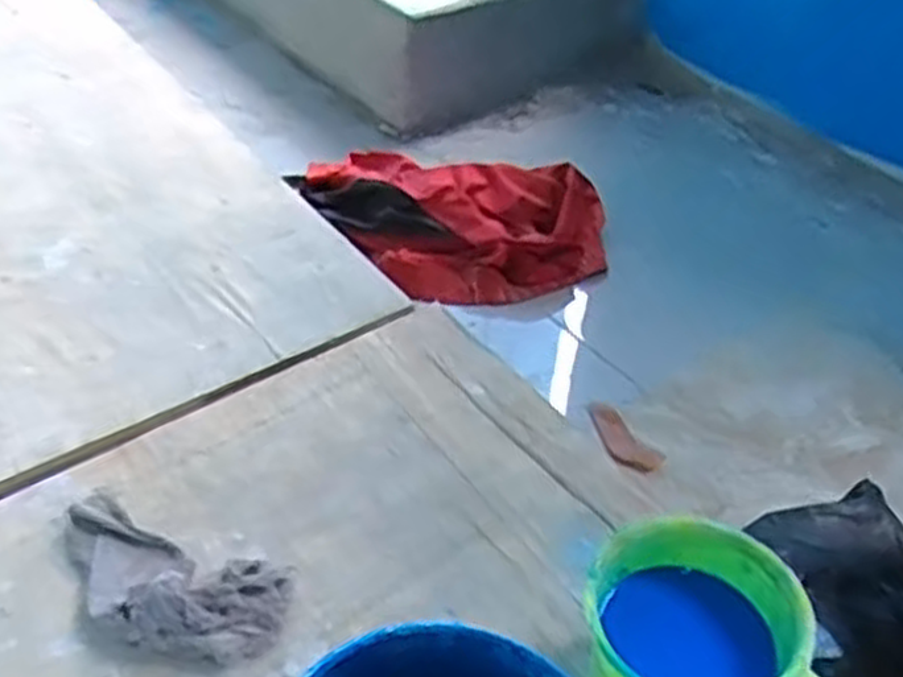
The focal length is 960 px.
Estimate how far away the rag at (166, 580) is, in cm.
72.2
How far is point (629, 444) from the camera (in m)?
0.963
